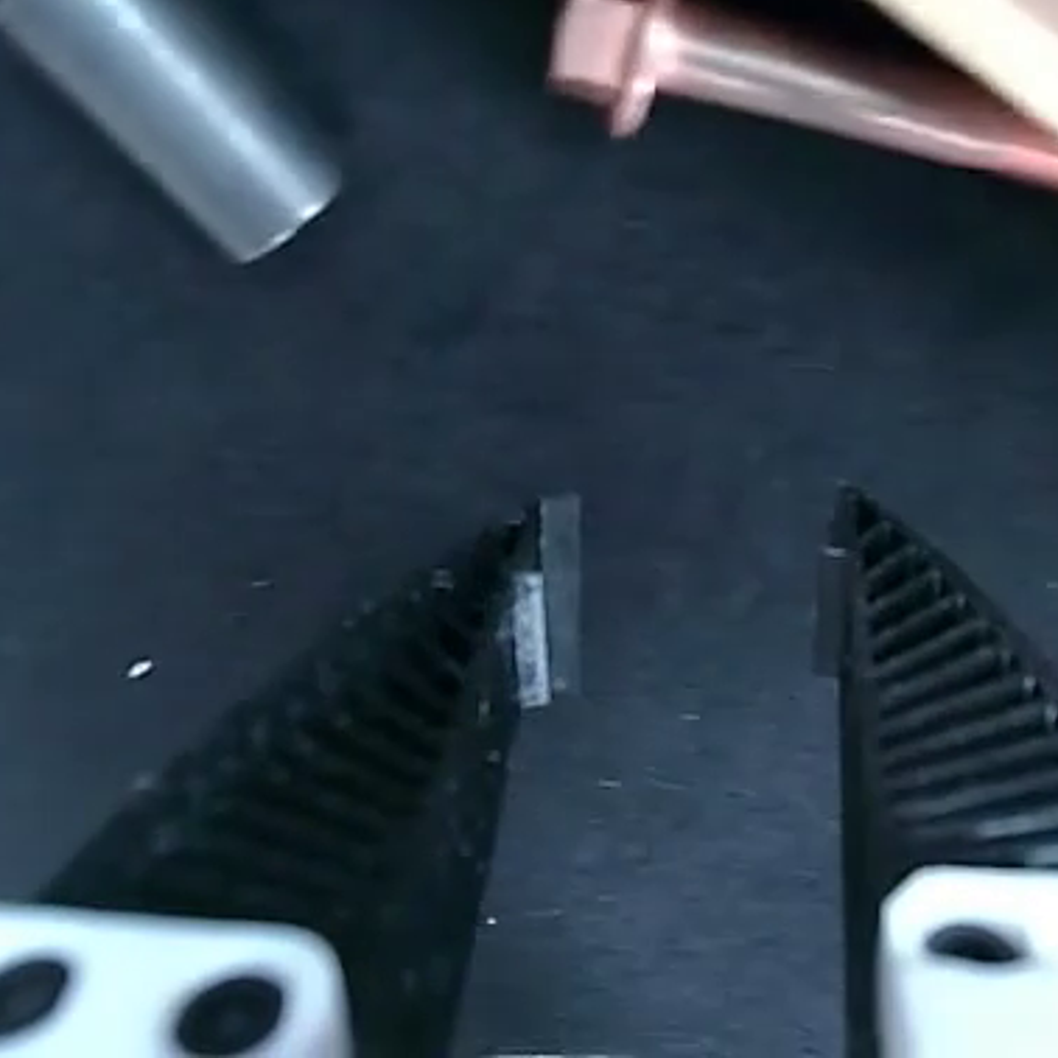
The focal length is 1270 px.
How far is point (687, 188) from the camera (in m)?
0.142
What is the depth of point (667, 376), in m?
0.153
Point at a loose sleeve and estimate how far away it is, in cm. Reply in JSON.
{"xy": [163, 90], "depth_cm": 13.6}
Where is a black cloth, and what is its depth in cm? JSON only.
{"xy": [731, 359], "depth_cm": 15.1}
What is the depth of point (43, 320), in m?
0.160
